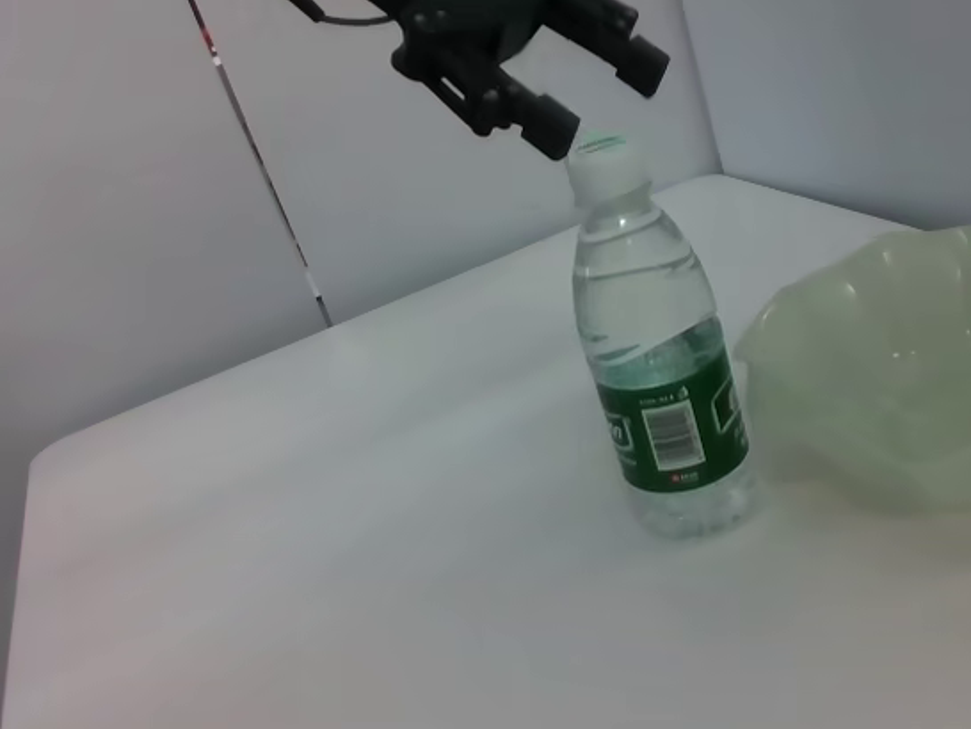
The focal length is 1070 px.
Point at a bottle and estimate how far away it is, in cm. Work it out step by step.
Pixel: (662, 370)
Opposite edges: (599, 139), (704, 534)
Size in pixels = √((704 - 599)² + (534 - 139)²) = 409 px
Physical size ≈ 18.0 cm
Depth = focal length × physical size / size in pixels = 1070 × 18.0 / 409 = 47.1 cm
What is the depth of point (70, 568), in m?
0.621
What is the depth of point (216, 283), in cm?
84.9
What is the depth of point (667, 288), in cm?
43.6
